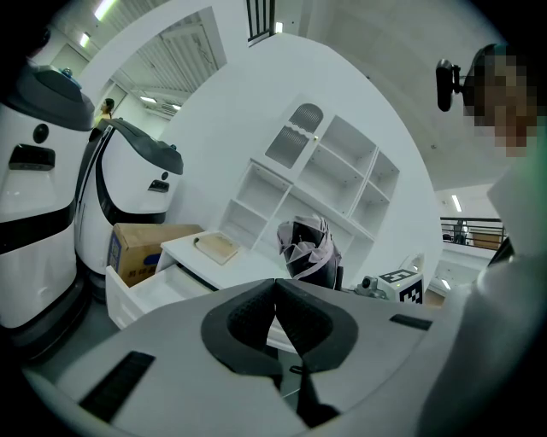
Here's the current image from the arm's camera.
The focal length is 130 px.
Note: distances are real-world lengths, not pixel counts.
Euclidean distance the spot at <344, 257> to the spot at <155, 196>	148.6 centimetres
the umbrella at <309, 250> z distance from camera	16.2 centimetres
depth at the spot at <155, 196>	62.7 centimetres
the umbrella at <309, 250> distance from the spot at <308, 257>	0.9 centimetres
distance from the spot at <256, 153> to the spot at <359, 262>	105.0 centimetres
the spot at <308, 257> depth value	16.1 centimetres
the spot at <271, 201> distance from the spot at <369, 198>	83.7 centimetres
